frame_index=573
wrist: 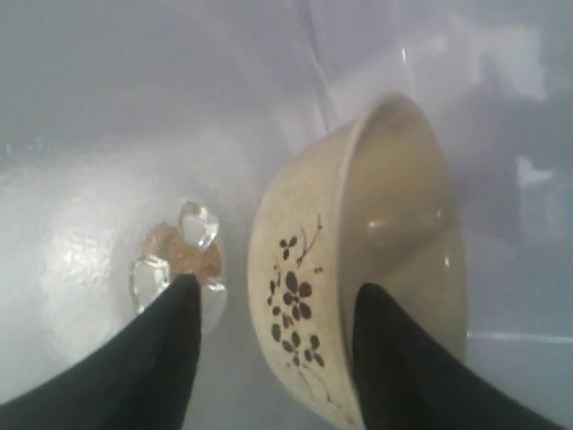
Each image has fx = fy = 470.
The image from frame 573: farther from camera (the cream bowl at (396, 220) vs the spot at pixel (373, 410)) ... the cream bowl at (396, 220)
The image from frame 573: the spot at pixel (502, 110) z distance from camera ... 22 centimetres
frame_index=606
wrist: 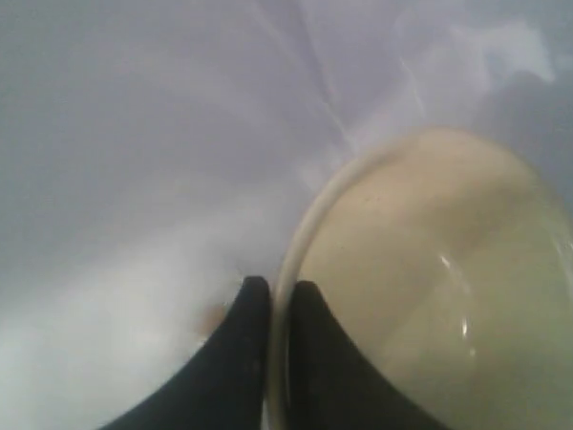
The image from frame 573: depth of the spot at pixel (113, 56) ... 14 centimetres
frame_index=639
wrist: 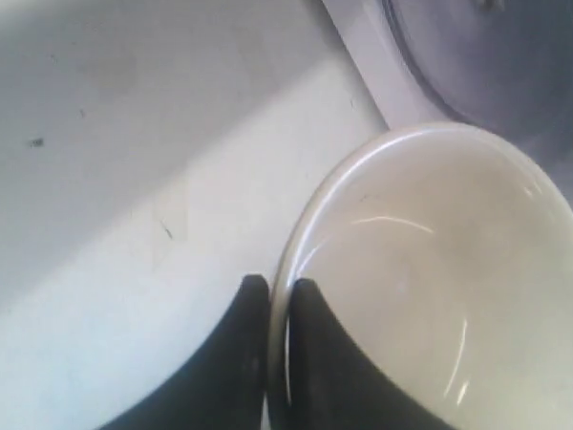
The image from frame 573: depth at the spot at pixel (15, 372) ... 12 centimetres
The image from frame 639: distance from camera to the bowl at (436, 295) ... 16 centimetres
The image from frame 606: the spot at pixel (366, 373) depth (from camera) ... 8 centimetres
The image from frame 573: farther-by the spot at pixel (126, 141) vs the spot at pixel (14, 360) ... 3 centimetres
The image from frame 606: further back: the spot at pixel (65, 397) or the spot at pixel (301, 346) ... the spot at pixel (65, 397)
